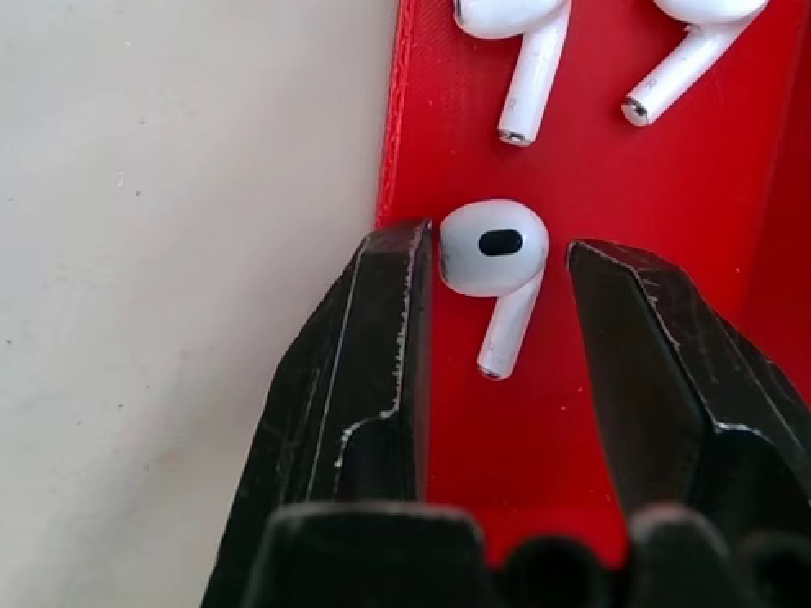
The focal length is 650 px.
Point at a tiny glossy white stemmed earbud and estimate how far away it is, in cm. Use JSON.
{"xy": [491, 239], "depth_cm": 10.1}
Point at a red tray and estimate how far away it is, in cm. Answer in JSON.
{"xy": [782, 182], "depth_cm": 11.4}
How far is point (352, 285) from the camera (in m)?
0.07
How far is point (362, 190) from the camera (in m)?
0.11
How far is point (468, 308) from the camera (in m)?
0.11
